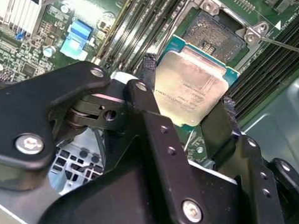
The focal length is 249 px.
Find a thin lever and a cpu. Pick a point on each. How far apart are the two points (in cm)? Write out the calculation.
Thin lever: at (291, 47), depth ≈ 21.9 cm
Cpu: at (195, 96), depth ≈ 14.7 cm
Offset across the image ≈ 10.7 cm
Depth offset = 21.9 - 14.7 = 7.2 cm
Total distance = √(offset across the image² + depth offset²) = √(10.7² + 7.2²) = 12.9 cm
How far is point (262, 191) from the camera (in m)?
0.084
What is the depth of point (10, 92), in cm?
7.2
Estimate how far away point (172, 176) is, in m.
0.068
